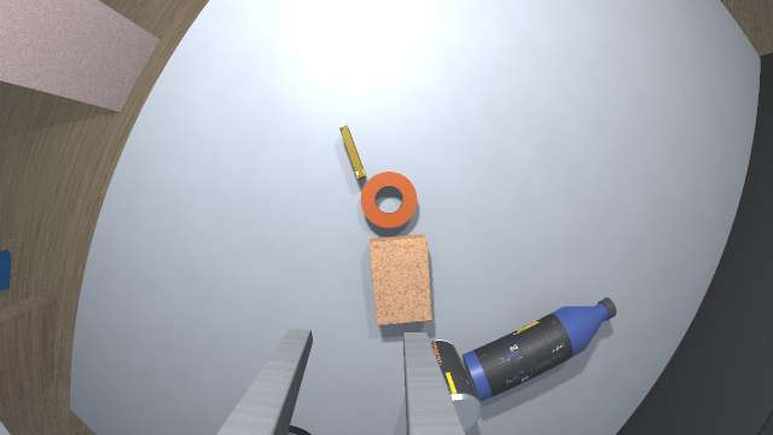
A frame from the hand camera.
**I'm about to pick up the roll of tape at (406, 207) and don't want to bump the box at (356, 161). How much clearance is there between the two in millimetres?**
6 mm

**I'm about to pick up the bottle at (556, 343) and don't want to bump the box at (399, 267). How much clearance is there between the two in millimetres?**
69 mm

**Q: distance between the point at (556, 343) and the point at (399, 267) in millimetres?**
215 mm

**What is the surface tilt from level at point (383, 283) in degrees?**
0 degrees

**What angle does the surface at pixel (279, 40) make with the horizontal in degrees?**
0 degrees

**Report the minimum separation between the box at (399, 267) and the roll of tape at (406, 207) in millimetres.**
13 mm

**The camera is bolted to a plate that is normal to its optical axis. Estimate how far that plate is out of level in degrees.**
4 degrees

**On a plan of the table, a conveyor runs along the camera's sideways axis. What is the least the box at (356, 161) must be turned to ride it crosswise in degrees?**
16 degrees

